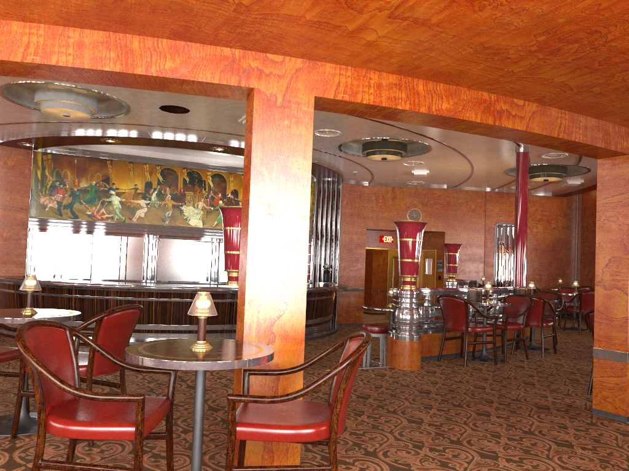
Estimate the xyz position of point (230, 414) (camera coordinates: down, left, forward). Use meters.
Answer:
(0.69, 0.34, 2.18)

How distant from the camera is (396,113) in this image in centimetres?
333

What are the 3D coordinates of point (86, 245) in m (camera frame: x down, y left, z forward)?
(0.05, 4.82, 11.49)

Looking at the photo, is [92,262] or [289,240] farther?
[92,262]

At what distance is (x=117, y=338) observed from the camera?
3356 millimetres

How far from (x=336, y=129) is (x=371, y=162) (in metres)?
2.67

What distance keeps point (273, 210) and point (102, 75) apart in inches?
44.4

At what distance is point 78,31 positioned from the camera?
274 cm

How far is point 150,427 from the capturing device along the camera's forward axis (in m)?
2.25

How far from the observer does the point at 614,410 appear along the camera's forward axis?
4.21 metres

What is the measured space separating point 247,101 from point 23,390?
2.19 m

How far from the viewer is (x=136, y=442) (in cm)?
213

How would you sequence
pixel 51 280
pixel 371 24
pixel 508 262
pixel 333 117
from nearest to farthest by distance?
pixel 371 24 < pixel 333 117 < pixel 51 280 < pixel 508 262

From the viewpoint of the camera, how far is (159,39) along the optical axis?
2821 mm

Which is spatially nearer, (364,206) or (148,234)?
(148,234)

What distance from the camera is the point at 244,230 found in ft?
9.99

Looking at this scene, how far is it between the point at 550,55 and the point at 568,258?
42.8 feet

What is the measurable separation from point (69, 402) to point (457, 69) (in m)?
2.64

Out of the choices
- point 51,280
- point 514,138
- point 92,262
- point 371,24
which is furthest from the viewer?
point 92,262

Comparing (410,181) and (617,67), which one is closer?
(617,67)

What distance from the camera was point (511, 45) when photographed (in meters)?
2.73

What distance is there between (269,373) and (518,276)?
7431 mm

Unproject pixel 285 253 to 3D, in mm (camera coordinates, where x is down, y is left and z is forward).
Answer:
(58, 156, 2972)
